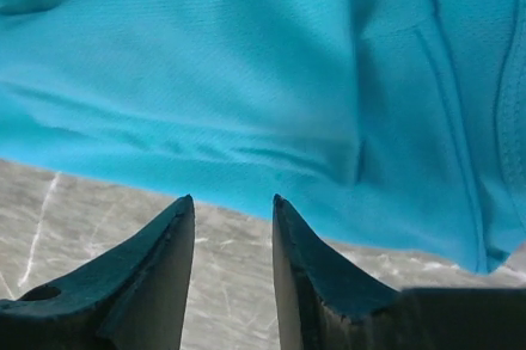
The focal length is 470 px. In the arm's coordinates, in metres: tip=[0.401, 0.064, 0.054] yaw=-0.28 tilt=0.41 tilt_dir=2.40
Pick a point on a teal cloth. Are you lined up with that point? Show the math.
Teal cloth: pixel (332, 38)
Where the gripper would land: (261, 157)
Gap right in the picture ≈ 0.021 m
Gap up in the picture ≈ 0.052 m
Picture right, in the arm's axes = (cos(yaw), sin(yaw)) = (cos(-0.28), sin(-0.28)) = (0.961, -0.276)
Picture up, in the arm's axes = (-sin(yaw), cos(yaw)) = (0.276, 0.961)
Move = gap right · picture right + gap up · picture up = 0.021 · (0.961, -0.276) + 0.052 · (0.276, 0.961) = (0.035, 0.044) m
Target = tip + move = (0.401, 0.064) + (0.035, 0.044) = (0.436, 0.108) m
Length of the move = √(0.035² + 0.044²) = 0.056 m
Lined up (within 0.02 m)? 0.056 ≥ 0.02, so no
